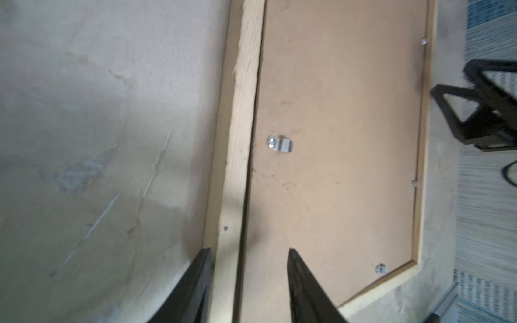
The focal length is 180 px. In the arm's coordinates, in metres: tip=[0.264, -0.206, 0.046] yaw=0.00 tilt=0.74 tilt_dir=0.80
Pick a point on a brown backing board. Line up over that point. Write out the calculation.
Brown backing board: pixel (332, 201)
Where the gripper would land: (233, 248)
Error right in the picture: about 0.100 m
Error up in the picture: about 0.016 m
Picture right, in the arm's axes = (cos(yaw), sin(yaw)) = (cos(0.00), sin(0.00)) = (1.000, 0.000)
Picture up, in the arm's axes = (-sin(yaw), cos(yaw)) = (0.000, 1.000)
Move = error right * picture right + error up * picture up = 0.100 * (1.000, 0.000) + 0.016 * (0.000, 1.000) = (0.100, 0.016) m
Target = tip + move = (0.264, -0.206) + (0.100, 0.016) = (0.364, -0.190) m
Distance to move = sqrt(0.100^2 + 0.016^2) = 0.101 m
Already lined up (within 0.02 m)? 0.101 >= 0.02, so no
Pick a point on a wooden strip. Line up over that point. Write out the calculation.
Wooden strip: pixel (223, 224)
Where the gripper would land: (233, 248)
Error right in the picture: about -0.007 m
Error up in the picture: about 0.014 m
Picture right, in the arm's axes = (cos(yaw), sin(yaw)) = (cos(0.00), sin(0.00)) = (1.000, 0.000)
Picture up, in the arm's axes = (-sin(yaw), cos(yaw)) = (0.000, 1.000)
Move = error right * picture right + error up * picture up = -0.007 * (1.000, 0.000) + 0.014 * (0.000, 1.000) = (-0.007, 0.014) m
Target = tip + move = (0.264, -0.206) + (-0.007, 0.014) = (0.257, -0.192) m
Distance to move = sqrt((-0.007)^2 + 0.014^2) = 0.016 m
Already lined up (within 0.02 m)? 0.016 < 0.02, so yes
